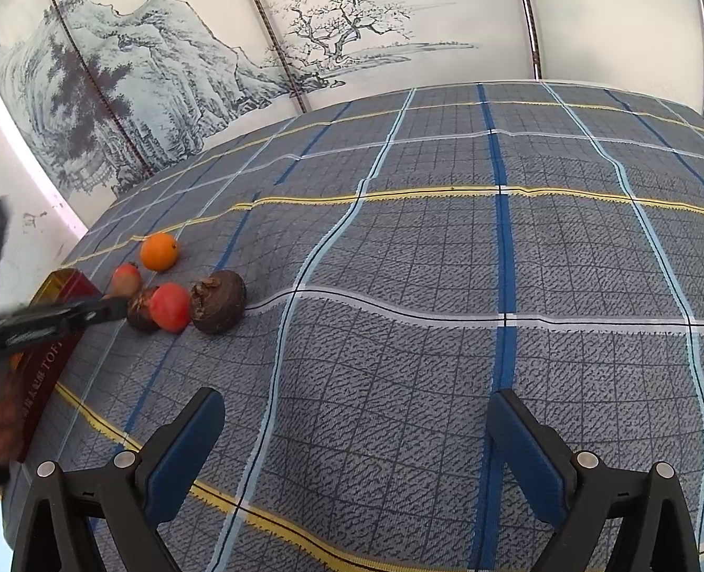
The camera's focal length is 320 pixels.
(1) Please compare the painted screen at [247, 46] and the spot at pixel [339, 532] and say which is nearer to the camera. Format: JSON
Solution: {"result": "spot at pixel [339, 532]"}
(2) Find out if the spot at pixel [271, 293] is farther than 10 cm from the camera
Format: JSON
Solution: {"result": true}
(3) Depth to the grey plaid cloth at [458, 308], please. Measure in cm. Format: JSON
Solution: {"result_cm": 15}
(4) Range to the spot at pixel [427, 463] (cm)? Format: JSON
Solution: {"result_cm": 10}
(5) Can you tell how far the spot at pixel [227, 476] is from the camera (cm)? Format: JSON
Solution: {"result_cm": 12}
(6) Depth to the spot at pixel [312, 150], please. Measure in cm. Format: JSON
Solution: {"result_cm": 35}
